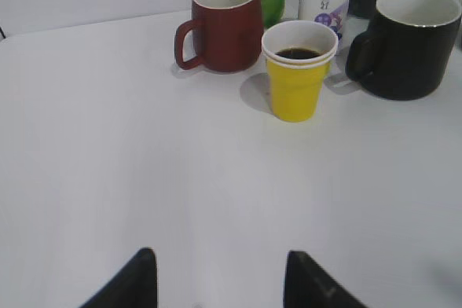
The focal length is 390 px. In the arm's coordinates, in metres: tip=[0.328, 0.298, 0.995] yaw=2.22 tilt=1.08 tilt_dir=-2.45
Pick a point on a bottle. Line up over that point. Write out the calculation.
Bottle: at (326, 12)
Going straight down, the gripper lands: below the picture
Error right in the picture ≈ 0.118 m
Error up in the picture ≈ 0.386 m
Picture right, in the arm's axes = (cos(yaw), sin(yaw)) = (cos(2.22), sin(2.22)) = (-0.605, 0.797)
Picture up, in the arm's axes = (-sin(yaw), cos(yaw)) = (-0.797, -0.605)
Move = error right × picture right + error up × picture up = 0.118 × (-0.605, 0.797) + 0.386 × (-0.797, -0.605) = (-0.379, -0.139) m
Target = tip + move = (0.328, 0.298) + (-0.379, -0.139) = (-0.051, 0.159) m
Length of the move = √((-0.379)² + (-0.139)²) = 0.404 m
Lined up before moving (within 0.02 m)? 0.404 ≥ 0.02, so no
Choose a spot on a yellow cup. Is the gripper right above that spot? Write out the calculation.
Yellow cup: at (297, 80)
Going straight down, the gripper lands: below the picture
Error right in the picture ≈ 0.069 m
Error up in the picture ≈ 0.259 m
Picture right, in the arm's axes = (cos(yaw), sin(yaw)) = (cos(2.22), sin(2.22)) = (-0.605, 0.797)
Picture up, in the arm's axes = (-sin(yaw), cos(yaw)) = (-0.797, -0.605)
Move = error right × picture right + error up × picture up = 0.069 × (-0.605, 0.797) + 0.259 × (-0.797, -0.605) = (-0.248, -0.102) m
Target = tip + move = (0.328, 0.298) + (-0.248, -0.102) = (0.080, 0.196) m
Length of the move = √((-0.248)² + (-0.102)²) = 0.268 m
Lined up (within 0.02 m)? 0.268 ≥ 0.02, so no
